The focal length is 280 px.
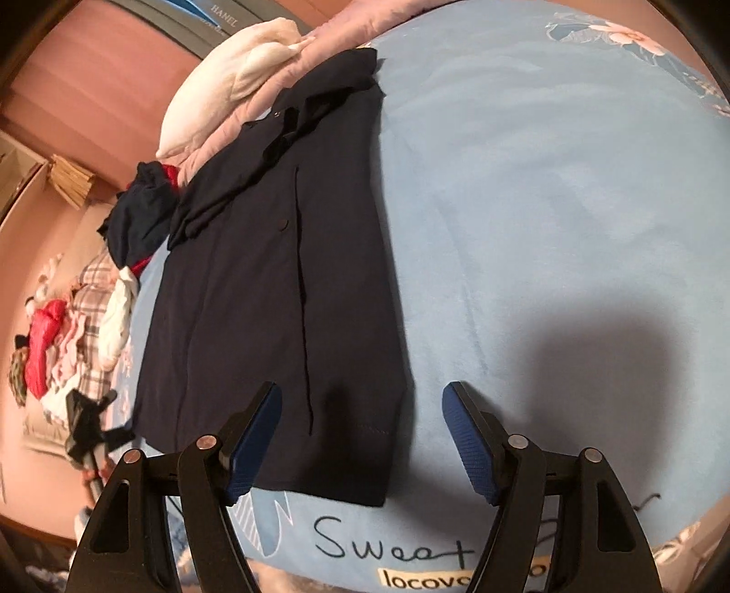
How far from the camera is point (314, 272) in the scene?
16.4 centimetres

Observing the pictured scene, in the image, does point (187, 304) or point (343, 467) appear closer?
point (343, 467)

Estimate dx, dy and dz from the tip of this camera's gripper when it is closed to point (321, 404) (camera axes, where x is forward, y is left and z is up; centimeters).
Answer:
(0.1, 2.1, -0.9)

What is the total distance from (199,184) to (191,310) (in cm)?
22.0

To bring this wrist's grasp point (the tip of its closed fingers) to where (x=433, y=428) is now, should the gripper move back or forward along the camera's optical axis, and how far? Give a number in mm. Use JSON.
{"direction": "back", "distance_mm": 26}

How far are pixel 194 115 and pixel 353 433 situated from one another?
0.768 m

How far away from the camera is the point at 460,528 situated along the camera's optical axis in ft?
0.264

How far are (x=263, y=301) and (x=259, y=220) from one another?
10.0cm

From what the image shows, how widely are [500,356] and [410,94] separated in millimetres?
231

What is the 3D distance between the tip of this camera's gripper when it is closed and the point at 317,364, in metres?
0.028

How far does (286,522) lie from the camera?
12.2cm

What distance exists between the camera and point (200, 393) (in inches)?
7.72

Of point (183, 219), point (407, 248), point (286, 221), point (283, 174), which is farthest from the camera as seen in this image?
point (183, 219)

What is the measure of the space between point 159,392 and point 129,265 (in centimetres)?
64.5

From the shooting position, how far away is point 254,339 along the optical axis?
17.7cm

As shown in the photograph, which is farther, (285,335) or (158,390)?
(158,390)

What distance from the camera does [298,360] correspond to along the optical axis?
148mm

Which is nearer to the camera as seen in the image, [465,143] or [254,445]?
[254,445]

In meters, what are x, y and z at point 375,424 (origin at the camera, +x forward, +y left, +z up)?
(0.112, -0.005, -0.048)

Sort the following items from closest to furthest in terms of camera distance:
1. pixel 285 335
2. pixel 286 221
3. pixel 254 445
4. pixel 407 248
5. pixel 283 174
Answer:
1. pixel 254 445
2. pixel 407 248
3. pixel 285 335
4. pixel 286 221
5. pixel 283 174

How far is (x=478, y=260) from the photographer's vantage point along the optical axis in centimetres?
11.7

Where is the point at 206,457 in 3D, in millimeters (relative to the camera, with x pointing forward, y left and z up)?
(62, 43, -40)

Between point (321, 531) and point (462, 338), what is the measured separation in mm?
118

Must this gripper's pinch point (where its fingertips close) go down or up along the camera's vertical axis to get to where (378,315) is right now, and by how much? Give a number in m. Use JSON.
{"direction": "up", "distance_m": 0.034}

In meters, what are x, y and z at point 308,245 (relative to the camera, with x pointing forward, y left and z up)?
(0.177, 0.035, 0.042)

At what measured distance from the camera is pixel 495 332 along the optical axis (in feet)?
0.339

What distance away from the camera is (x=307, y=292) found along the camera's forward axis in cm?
16.0
